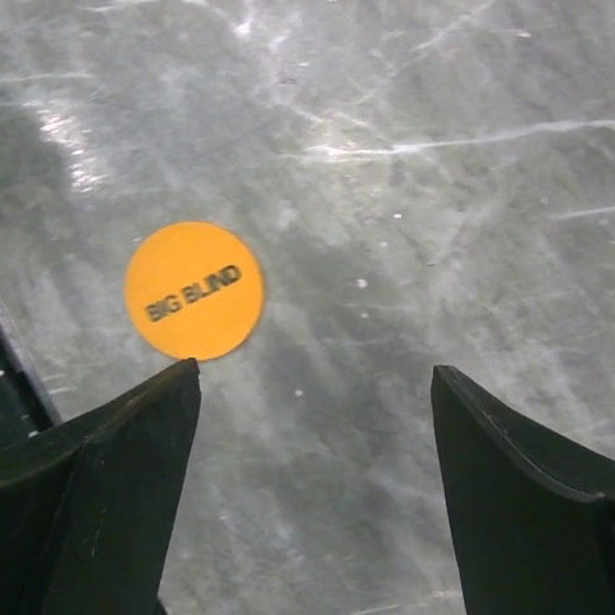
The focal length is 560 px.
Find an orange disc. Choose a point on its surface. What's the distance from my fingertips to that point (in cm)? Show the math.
Where the fingertips would meet: pixel (312, 375), depth ≈ 14.9 cm
Orange disc: pixel (194, 285), depth ≈ 19.3 cm
Ahead = object depth - fingertip depth = 19.3 - 14.9 = 4.4 cm
Right of the fingertips ≈ -4.3 cm
Down from the fingertips ≈ -2.6 cm
Total distance = √(ahead² + right² + down²) = √(4.4² + (-4.3)² + (-2.6)²) = 6.7 cm
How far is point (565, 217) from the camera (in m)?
0.191
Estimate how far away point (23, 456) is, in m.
0.083
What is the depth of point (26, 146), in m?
0.189
